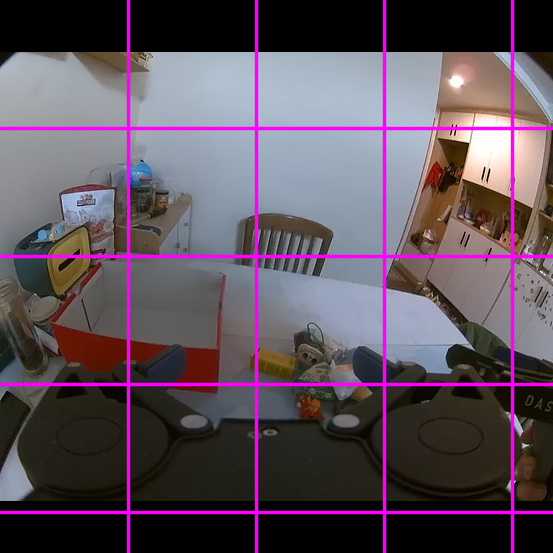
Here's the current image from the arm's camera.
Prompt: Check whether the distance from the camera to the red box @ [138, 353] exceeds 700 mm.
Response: No.

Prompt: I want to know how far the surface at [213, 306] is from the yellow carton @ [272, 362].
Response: 183 mm.

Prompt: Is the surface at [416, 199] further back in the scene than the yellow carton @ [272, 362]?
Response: Yes.

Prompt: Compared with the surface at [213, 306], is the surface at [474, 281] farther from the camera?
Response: Yes.

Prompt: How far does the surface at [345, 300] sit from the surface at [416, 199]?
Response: 2825 mm.

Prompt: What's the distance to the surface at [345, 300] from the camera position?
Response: 711 mm.

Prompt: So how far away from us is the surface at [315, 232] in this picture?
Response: 1258 mm.

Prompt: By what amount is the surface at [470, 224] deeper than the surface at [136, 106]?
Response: 1156 mm.

